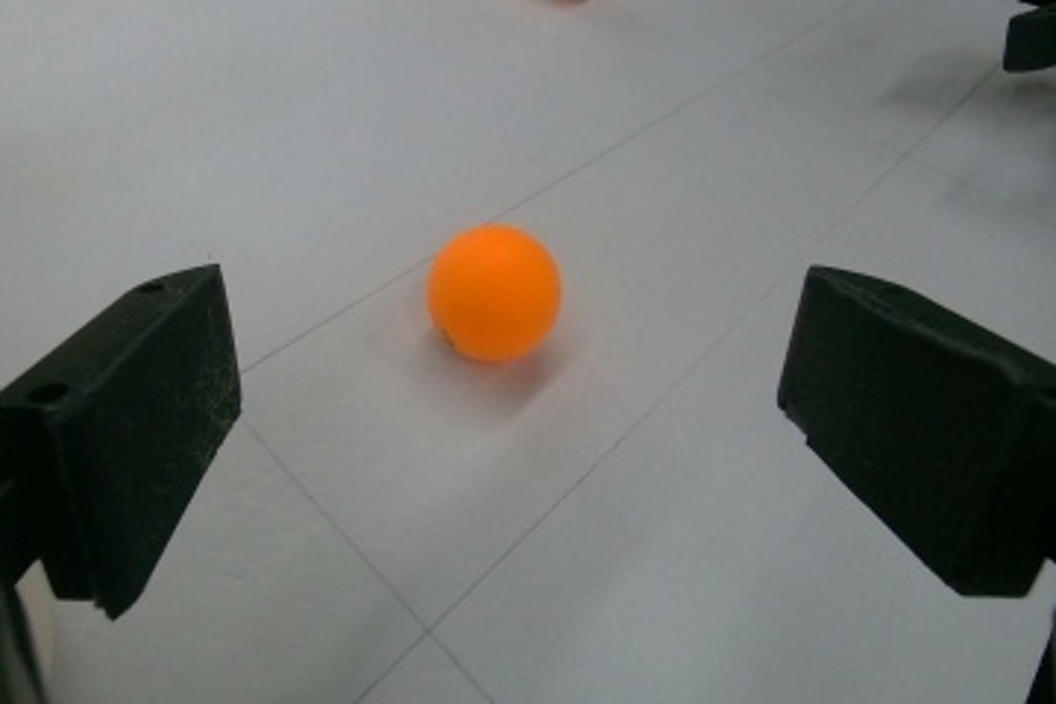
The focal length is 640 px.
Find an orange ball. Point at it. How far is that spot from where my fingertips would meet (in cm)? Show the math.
Where the fingertips would meet: pixel (496, 324), depth ~ 10.8 cm
Orange ball: pixel (494, 286), depth ~ 17.4 cm
Ahead = object depth - fingertip depth = 17.4 - 10.8 = 6.6 cm
Right of the fingertips ~ 0.2 cm
Down from the fingertips ~ -1.3 cm
Straight-line distance = sqrt(ahead**2 + right**2 + down**2) = sqrt(6.6**2 + 0.2**2 + (-1.3)**2) = 6.7 cm
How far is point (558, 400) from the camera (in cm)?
19.3
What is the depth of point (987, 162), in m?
0.301
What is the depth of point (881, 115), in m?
0.321
